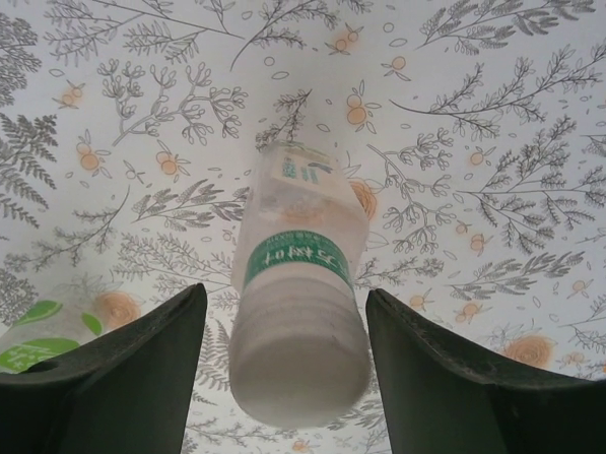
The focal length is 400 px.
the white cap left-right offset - Right: 0.5 centimeters
